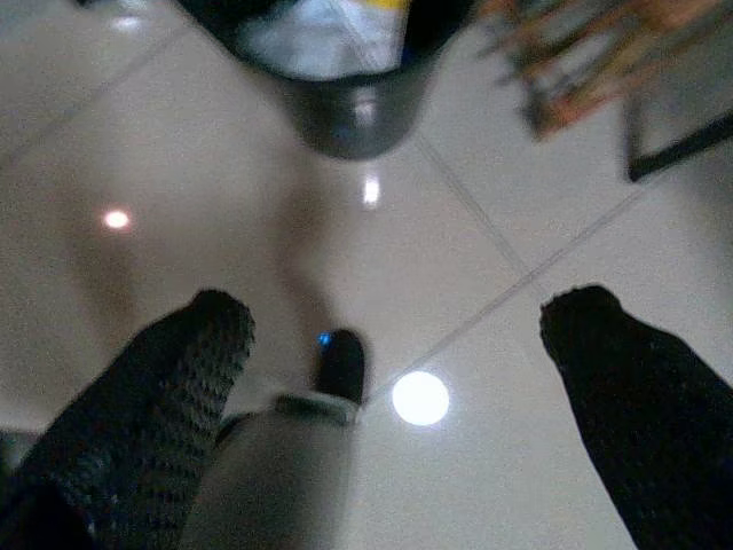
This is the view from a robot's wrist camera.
Q: What's the depth of the spot at (515, 237) in this frame, in meters?
A: 0.63 meters.
Q: Tell me the distance between the camera and the spot at (514, 469). (in meters)
A: 0.60 meters.
Q: What is the depth value of the spot at (439, 362), in meters?
A: 0.62 meters.
Q: How far off is the spot at (646, 507) from whoever took this picture, in meters?
A: 0.07 meters.
Q: How much extra distance from the camera does the spot at (546, 266) have compared with the spot at (680, 449), in meters?
A: 0.56 meters.
Q: Find the distance between the spot at (646, 507) and the spot at (242, 348). (in meters)
A: 0.08 meters.
